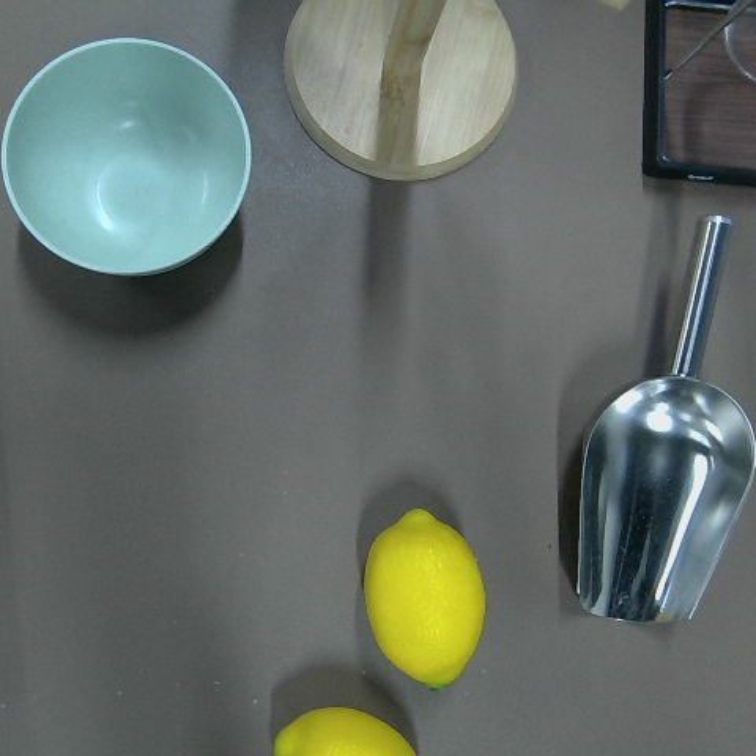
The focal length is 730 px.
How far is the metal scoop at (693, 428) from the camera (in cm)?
40.9
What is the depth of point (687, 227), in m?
0.470
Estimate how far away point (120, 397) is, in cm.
43.6
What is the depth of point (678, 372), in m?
0.414
